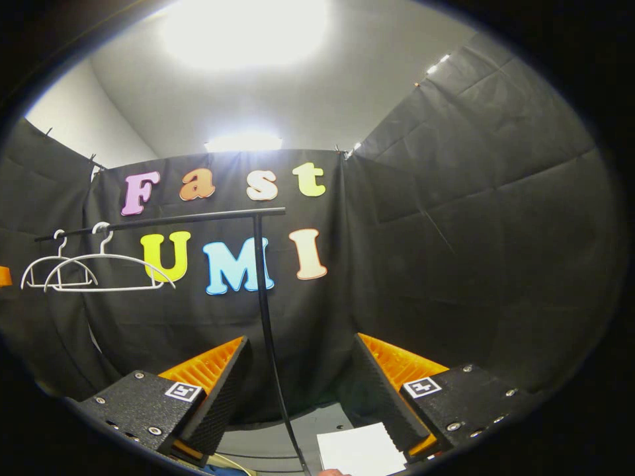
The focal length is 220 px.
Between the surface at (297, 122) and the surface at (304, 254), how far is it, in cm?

225.3 cm

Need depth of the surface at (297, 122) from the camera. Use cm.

242.3 cm

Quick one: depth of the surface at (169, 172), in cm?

104.3 cm

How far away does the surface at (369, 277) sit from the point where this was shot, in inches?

41.7 in

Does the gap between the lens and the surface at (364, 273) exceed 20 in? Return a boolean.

true

